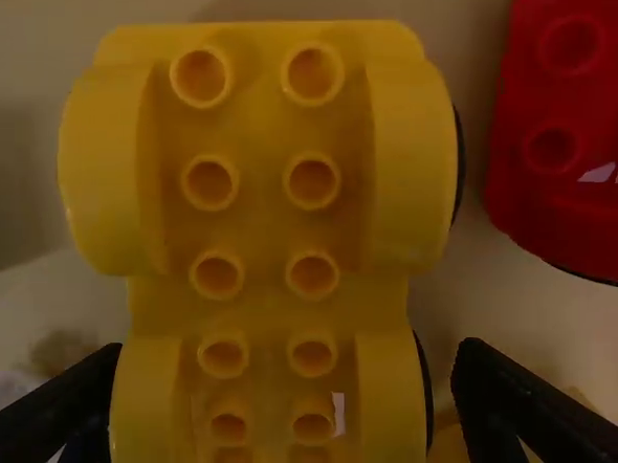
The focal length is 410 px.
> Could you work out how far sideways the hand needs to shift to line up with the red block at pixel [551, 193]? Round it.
5 centimetres to the right
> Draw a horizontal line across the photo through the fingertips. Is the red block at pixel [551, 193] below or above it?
above
